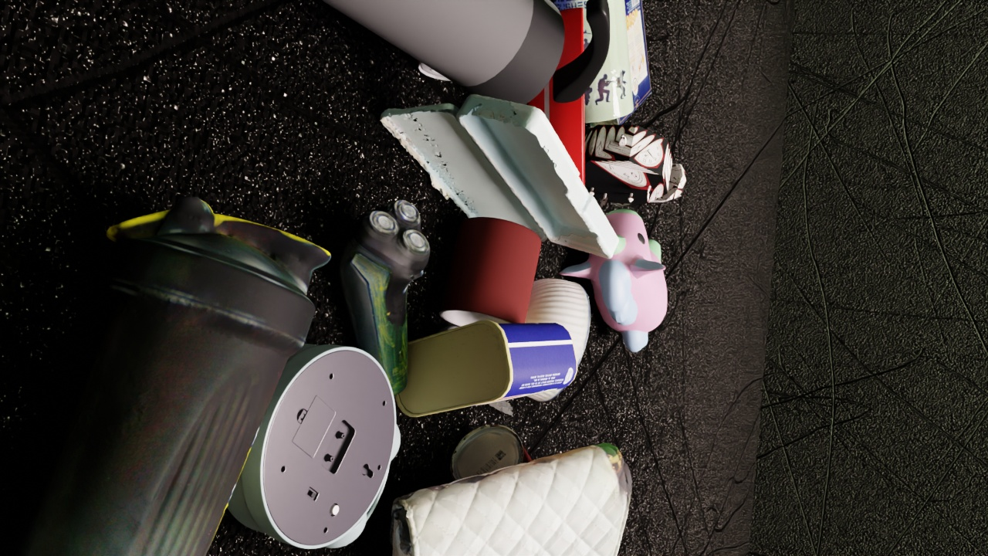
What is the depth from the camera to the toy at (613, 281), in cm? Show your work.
Edge pixels: (569, 266), (643, 348)
Real size across the view ≈ 13.9 cm
Size in the image = √((643 − 569)² + (348 − 266)²) = 110 px
Focal length ≈ 710 px
Depth = focal length × real size / size in the image = 710 × 13.9 / 110 = 89.7 cm
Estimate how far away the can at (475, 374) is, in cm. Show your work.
Edge pixels: (396, 396), (576, 362)
Real size across the view ≈ 14.2 cm
Size in the image = √((576 − 396)² + (396 − 362)²) = 183 px
Depth = focal length × real size / size in the image = 710 × 14.2 / 183 = 55.1 cm
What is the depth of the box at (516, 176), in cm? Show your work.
Edge pixels: (383, 113), (617, 250)
Real size across the view ≈ 21.6 cm
Size in the image = √((617 − 383)² + (250 − 113)²) = 271 px
Depth = focal length × real size / size in the image = 710 × 21.6 / 271 = 56.6 cm
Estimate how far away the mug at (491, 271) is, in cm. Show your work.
Edge pixels: (481, 217), (457, 324)
Real size across the view ≈ 9.6 cm
Size in the image = √((481 − 457)² + (324 − 217)²) = 110 px
Depth = focal length × real size / size in the image = 710 × 9.6 / 110 = 62.0 cm
